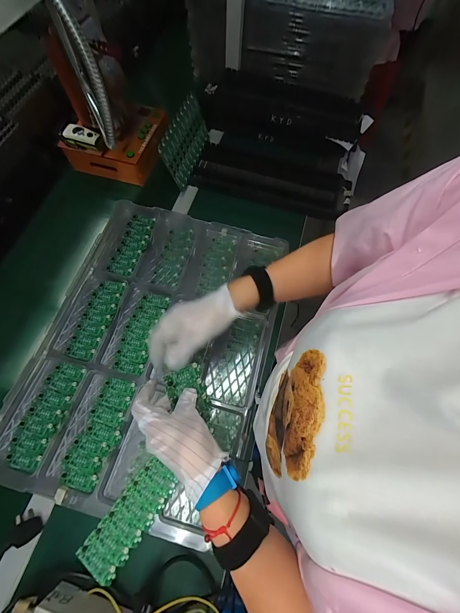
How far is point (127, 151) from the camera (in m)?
0.689
